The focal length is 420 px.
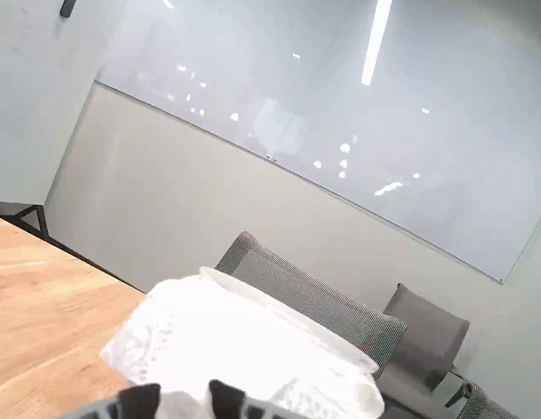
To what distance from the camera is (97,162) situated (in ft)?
8.57

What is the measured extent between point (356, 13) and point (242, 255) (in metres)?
2.00

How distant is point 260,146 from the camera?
8.292 feet

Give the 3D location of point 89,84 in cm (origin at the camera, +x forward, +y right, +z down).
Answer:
(249.8, -108.8, -80.2)

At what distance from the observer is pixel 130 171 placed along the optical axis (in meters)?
2.59

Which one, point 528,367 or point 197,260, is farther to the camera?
point 197,260

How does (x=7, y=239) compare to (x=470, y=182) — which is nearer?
(x=7, y=239)

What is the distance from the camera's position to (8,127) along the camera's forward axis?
1994 mm

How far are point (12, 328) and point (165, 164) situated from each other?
2221 mm

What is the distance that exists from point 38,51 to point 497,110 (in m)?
2.46

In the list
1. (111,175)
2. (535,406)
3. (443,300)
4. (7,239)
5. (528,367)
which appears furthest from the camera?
(111,175)

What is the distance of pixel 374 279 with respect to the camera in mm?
2452

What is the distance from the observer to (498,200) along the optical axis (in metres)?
2.42

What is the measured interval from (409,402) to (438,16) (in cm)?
206.6

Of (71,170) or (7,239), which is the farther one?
(71,170)

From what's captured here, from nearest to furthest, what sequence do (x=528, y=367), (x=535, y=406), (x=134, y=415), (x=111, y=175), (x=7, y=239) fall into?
(x=134, y=415) < (x=7, y=239) < (x=535, y=406) < (x=528, y=367) < (x=111, y=175)

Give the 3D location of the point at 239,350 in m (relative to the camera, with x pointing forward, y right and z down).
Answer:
(0.148, -0.010, 0.051)

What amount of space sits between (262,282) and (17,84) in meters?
1.75

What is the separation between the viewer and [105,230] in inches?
102.09

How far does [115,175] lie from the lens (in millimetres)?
2601

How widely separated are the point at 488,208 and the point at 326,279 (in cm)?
96.5

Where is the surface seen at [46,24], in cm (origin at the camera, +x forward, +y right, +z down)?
(195.9, -107.8, -95.7)

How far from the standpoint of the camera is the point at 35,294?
0.53 m
